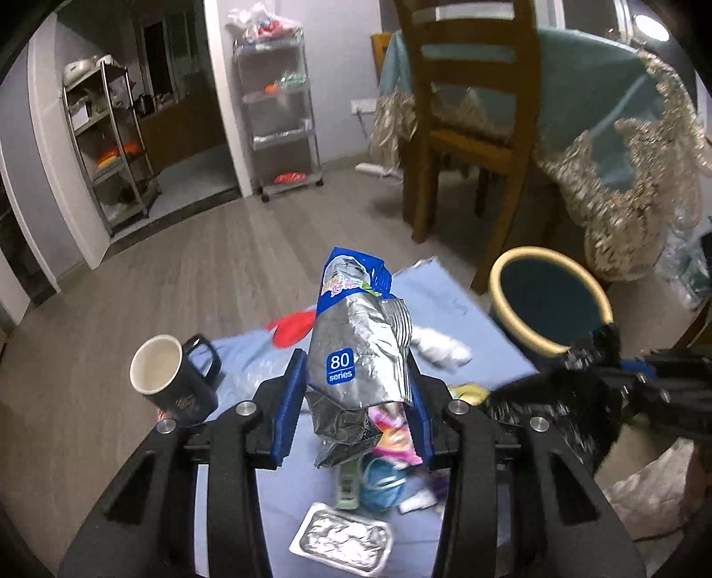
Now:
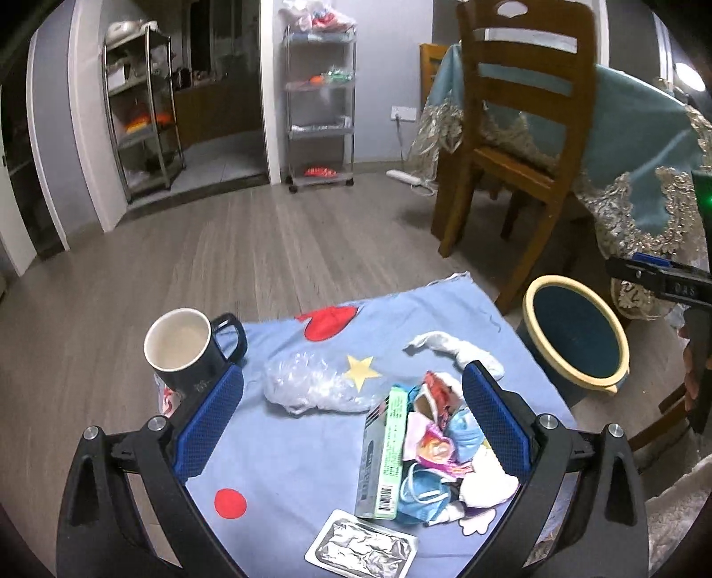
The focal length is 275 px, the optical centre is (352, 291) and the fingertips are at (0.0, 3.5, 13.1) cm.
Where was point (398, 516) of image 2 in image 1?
[363, 504]
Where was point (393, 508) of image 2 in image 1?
[355, 497]
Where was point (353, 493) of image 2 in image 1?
[328, 486]
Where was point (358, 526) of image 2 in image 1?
[334, 516]
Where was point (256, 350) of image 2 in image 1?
[231, 363]
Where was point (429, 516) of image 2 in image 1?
[389, 501]
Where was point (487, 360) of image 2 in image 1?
[448, 345]
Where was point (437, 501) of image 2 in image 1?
[393, 486]
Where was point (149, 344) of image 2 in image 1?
[133, 371]
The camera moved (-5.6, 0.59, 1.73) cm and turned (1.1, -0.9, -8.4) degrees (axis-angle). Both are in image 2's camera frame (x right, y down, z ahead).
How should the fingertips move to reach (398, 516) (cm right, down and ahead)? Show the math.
In image 1: (363, 504)
Lens distortion: too large to triangulate
Depth ≈ 19.6 cm
Right of the camera ≈ 4.4 cm
Down from the camera ≈ 21.8 cm
From the fingertips = (right, down, depth) − fingertips = (4.4, 21.8, 19.6) − (0.0, 3.5, 13.1) = (4.4, 18.3, 6.5) cm
If I closed now, would that point be between the fingertips? no
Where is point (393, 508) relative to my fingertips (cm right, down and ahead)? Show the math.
In image 1: (355, 497)
Lens distortion: too large to triangulate
Depth ≈ 17.0 cm
Right of the camera ≈ 3.3 cm
Down from the camera ≈ 17.8 cm
From the fingertips = (right, down, depth) − fingertips = (3.3, 17.8, 17.0) − (0.0, 3.5, 13.1) = (3.3, 14.3, 3.9) cm
If I closed now, would that point be between the fingertips? no
